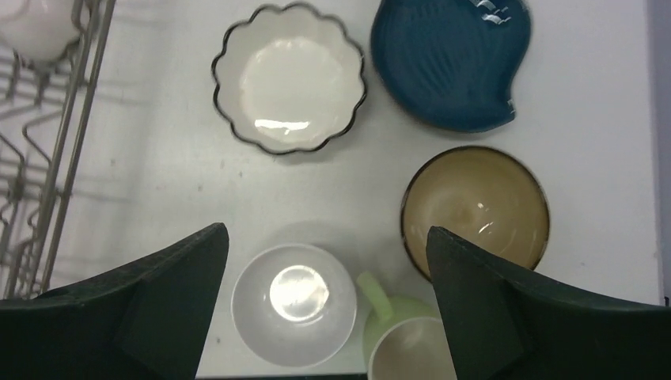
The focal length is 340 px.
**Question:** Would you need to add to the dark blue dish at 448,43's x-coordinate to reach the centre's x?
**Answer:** no

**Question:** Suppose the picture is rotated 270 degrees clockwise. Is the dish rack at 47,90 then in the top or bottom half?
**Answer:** bottom

